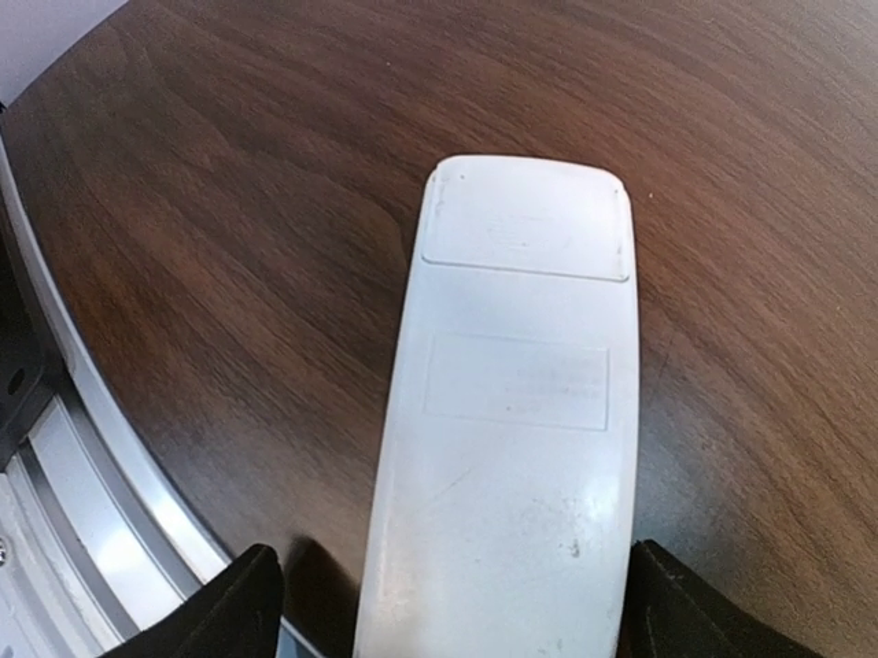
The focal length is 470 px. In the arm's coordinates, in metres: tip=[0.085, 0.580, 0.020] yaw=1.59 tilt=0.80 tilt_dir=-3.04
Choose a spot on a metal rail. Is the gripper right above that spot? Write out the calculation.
Metal rail: pixel (82, 521)
Going straight down, the gripper lands at: (453, 575)
Gap right in the picture ≈ -0.112 m
Gap up in the picture ≈ 0.002 m
Picture right, in the arm's axes = (cos(yaw), sin(yaw)) = (cos(1.59), sin(1.59)) = (-0.019, 1.000)
Picture up, in the arm's axes = (-sin(yaw), cos(yaw)) = (-1.000, -0.019)
Move = gap right × picture right + gap up × picture up = -0.112 × (-0.019, 1.000) + 0.002 × (-1.000, -0.019) = (0.000, -0.112) m
Target = tip + move = (0.085, 0.580) + (0.000, -0.112) = (0.085, 0.468) m
Distance to move = √(0.000² + (-0.112)²) = 0.112 m
Lined up (within 0.02 m)? 0.112 ≥ 0.02, so no
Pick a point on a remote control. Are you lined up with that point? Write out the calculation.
Remote control: pixel (515, 413)
Going straight down, the gripper lands at: (453, 575)
Gap right in the picture ≈ 0.014 m
Gap up in the picture ≈ 0.035 m
Picture right, in the arm's axes = (cos(yaw), sin(yaw)) = (cos(1.59), sin(1.59)) = (-0.019, 1.000)
Picture up, in the arm's axes = (-sin(yaw), cos(yaw)) = (-1.000, -0.019)
Move = gap right × picture right + gap up × picture up = 0.014 × (-0.019, 1.000) + 0.035 × (-1.000, -0.019) = (-0.035, 0.013) m
Target = tip + move = (0.085, 0.580) + (-0.035, 0.013) = (0.050, 0.593) m
Distance to move = √((-0.035)² + 0.013²) = 0.037 m
Lined up (within 0.02 m)? 0.037 ≥ 0.02, so no
